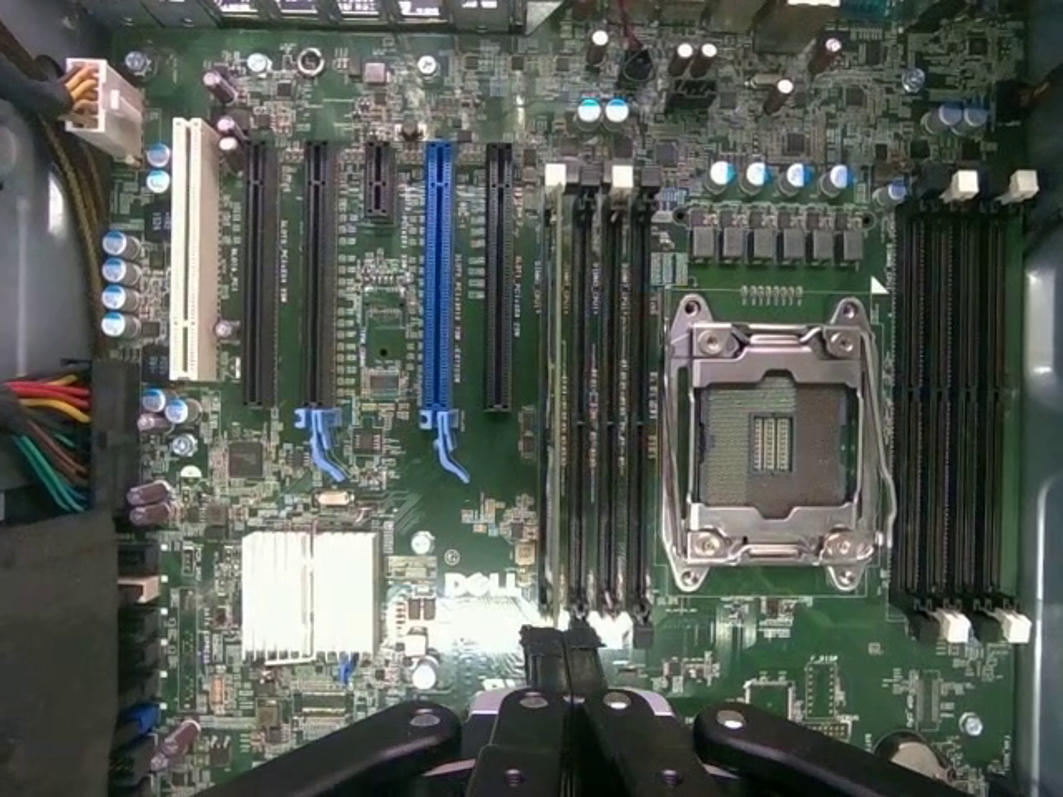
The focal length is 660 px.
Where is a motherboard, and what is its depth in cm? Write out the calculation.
Location: (603, 316)
Edge pixels: (143, 400), (1017, 396)
Span in pixels = √((1017 − 143)² + (400 − 396)²) = 874 px
Real span ≈ 30.5 cm
Depth = focal length × real span ÷ span in pixels = 660 × 30.5 ÷ 874 = 23.0 cm
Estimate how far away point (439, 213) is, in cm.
22.4
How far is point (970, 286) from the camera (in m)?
0.229
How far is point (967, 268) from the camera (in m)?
0.228
